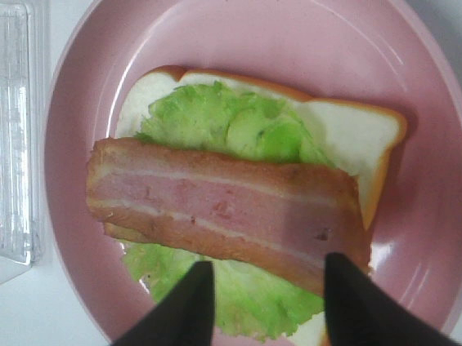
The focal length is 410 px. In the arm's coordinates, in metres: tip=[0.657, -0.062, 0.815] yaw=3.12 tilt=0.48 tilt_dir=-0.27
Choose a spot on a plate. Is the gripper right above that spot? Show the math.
Plate: at (370, 52)
Going straight down, the gripper lands at: (303, 242)
Offset right in the image ~ 0.013 m
Offset up in the image ~ 0.069 m
Image right, in the arm's axes = (cos(yaw), sin(yaw)) = (cos(3.12), sin(3.12)) = (-1.000, 0.022)
Image up, in the arm's axes = (-sin(yaw), cos(yaw)) = (-0.022, -1.000)
Move = offset right * image right + offset up * image up = 0.013 * (-1.000, 0.022) + 0.069 * (-0.022, -1.000) = (-0.015, -0.069) m
Target = tip + move = (0.657, -0.062) + (-0.015, -0.069) = (0.642, -0.131) m
Distance to move = sqrt((-0.015)**2 + (-0.069)**2) = 0.071 m
Lined up (within 0.02 m)? 0.071 >= 0.02, so no
